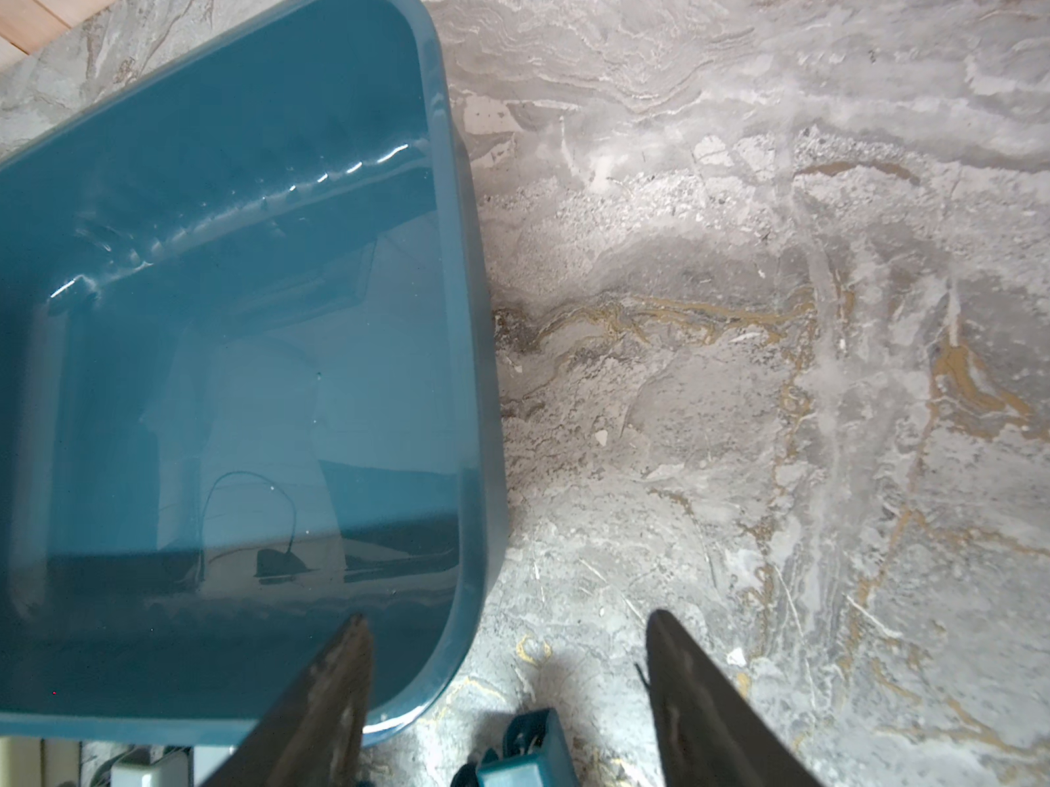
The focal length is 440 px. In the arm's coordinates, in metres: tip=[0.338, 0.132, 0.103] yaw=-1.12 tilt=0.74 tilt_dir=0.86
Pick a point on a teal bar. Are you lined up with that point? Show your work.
Teal bar: pixel (522, 749)
Going straight down, the gripper lands at: (589, 568)
Offset right in the image ~ -0.023 m
Offset up in the image ~ -0.059 m
Image right, in the arm's axes = (cos(yaw), sin(yaw)) = (cos(-1.12), sin(-1.12)) = (0.436, -0.900)
Image up, in the arm's axes = (-sin(yaw), cos(yaw)) = (0.900, 0.436)
Move = offset right * image right + offset up * image up = -0.023 * (0.436, -0.900) + (-0.059) * (0.900, 0.436) = (-0.063, -0.005) m
New position = tip + move = (0.338, 0.132) + (-0.063, -0.005) = (0.275, 0.127) m
Length of the move = sqrt((-0.063)**2 + (-0.005)**2) = 0.063 m
Lined up (within 0.02 m)? 0.063 >= 0.02, so no
